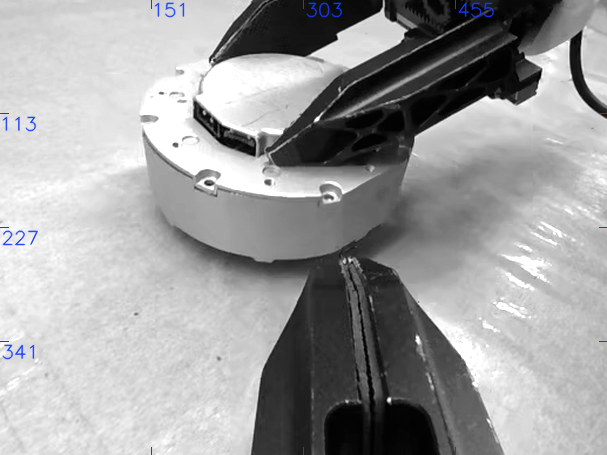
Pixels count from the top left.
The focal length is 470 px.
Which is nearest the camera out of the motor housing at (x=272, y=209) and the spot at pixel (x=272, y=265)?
motor housing at (x=272, y=209)

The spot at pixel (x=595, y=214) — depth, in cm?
20.0

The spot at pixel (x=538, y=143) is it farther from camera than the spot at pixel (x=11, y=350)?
Yep.

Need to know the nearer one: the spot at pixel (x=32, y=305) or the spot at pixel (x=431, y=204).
spot at pixel (x=32, y=305)

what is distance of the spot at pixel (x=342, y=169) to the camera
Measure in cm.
13.2

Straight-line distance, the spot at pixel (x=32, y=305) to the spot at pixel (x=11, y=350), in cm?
1.4

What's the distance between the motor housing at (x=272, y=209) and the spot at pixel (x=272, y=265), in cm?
2.6

